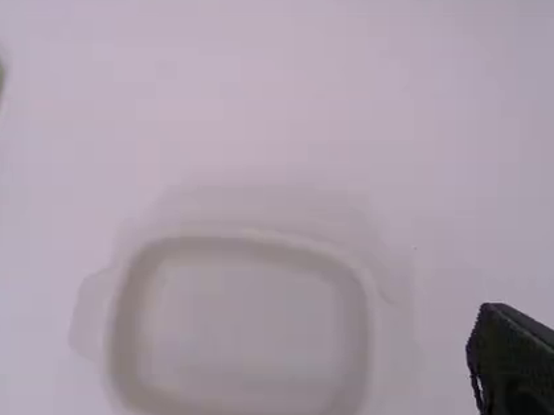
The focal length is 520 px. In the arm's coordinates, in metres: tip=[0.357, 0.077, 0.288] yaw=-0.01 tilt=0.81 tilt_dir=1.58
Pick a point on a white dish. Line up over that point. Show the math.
White dish: pixel (242, 332)
Where the gripper would land: (236, 339)
Offset right in the picture ~ 0.005 m
Offset up in the picture ~ 0.005 m
Picture right, in the arm's axes = (cos(yaw), sin(yaw)) = (cos(-0.01), sin(-0.01)) = (1.000, -0.010)
Picture up, in the arm's axes = (-sin(yaw), cos(yaw)) = (0.010, 1.000)
Move = offset right * picture right + offset up * picture up = 0.005 * (1.000, -0.010) + 0.005 * (0.010, 1.000) = (0.005, 0.005) m
Goal = tip + move = (0.357, 0.077) + (0.005, 0.005) = (0.362, 0.082) m
Length of the move = sqrt(0.005**2 + 0.005**2) = 0.007 m
Already lined up (within 0.02 m)? 0.007 < 0.02, so yes
